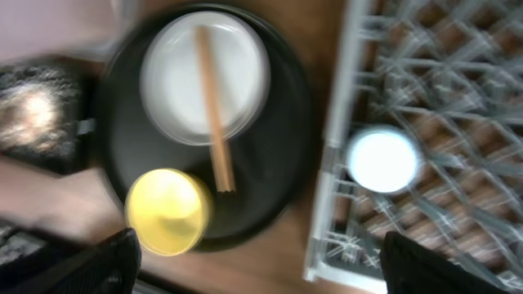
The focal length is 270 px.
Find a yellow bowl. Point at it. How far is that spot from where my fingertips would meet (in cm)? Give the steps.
Where the fingertips would meet: pixel (258, 243), depth ≈ 9.5 cm
Yellow bowl: pixel (167, 204), depth ≈ 41.1 cm
Ahead = object depth - fingertip depth = 41.1 - 9.5 = 31.6 cm
Right of the fingertips ≈ -14.1 cm
Down from the fingertips ≈ 5.6 cm
Distance = √(ahead² + right² + down²) = √(31.6² + (-14.1)² + 5.6²) = 35.1 cm
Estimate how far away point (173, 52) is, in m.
0.41
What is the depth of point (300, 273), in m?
0.36
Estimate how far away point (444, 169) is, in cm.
30.6
